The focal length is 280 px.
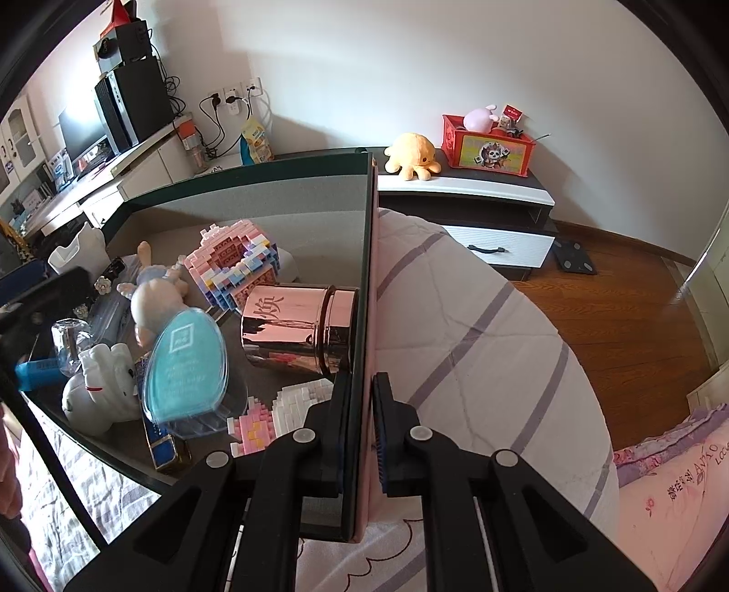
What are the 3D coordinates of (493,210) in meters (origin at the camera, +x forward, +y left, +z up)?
(0.897, -0.490, 0.371)

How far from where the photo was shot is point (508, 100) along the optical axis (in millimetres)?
780

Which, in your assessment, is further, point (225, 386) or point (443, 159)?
point (443, 159)

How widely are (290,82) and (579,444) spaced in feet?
4.16

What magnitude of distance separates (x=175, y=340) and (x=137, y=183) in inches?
39.77

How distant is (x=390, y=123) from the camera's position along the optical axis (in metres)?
0.95

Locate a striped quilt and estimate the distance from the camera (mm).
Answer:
(478, 328), 159 mm

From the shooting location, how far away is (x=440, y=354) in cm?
15.2

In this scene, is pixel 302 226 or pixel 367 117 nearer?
pixel 302 226

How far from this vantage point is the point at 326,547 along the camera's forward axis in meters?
0.10

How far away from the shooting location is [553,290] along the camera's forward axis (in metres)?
1.04

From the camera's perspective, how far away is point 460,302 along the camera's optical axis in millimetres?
171

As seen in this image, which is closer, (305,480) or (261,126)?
(305,480)

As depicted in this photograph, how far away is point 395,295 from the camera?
0.586 ft

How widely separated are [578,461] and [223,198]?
33.5 cm

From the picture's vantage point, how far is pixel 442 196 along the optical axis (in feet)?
2.99

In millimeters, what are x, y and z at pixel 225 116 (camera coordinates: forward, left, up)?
(892, 576, 842)

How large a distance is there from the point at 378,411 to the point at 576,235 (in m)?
1.78

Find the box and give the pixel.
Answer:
(364,273)
